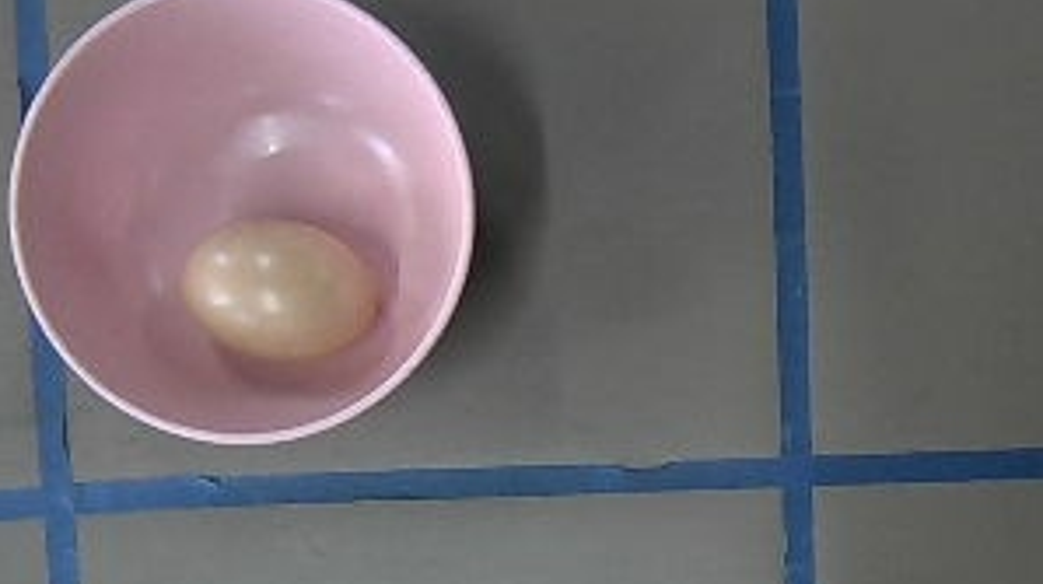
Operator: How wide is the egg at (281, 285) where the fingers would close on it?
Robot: approx. 60mm
